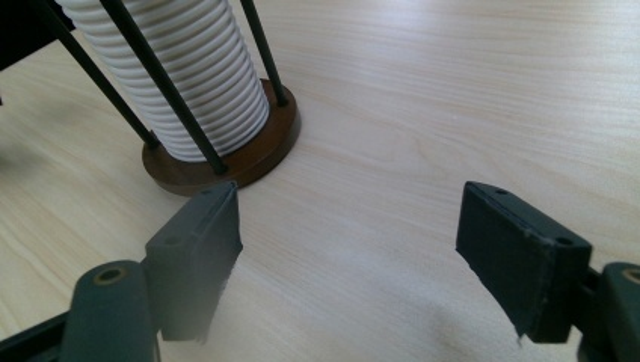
What is the depth value of point 393,217?
roughly 160 millimeters

i need the depth for point 35,276
roughly 181 millimeters

How far is point 488,208 from me, looking through this camera?
roughly 82 millimeters

Judging by depth only, is point 97,225 nearer to the viewer than point 50,138?
yes

Point 341,133 or point 47,125, which one's closer?
point 341,133

